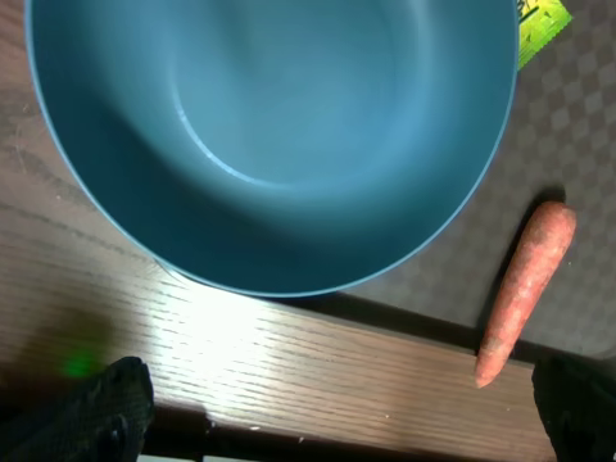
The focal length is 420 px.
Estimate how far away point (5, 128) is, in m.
0.205
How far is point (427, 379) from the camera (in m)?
0.316
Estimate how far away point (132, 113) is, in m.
0.188
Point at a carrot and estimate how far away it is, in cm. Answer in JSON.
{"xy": [546, 238], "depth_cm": 26.1}
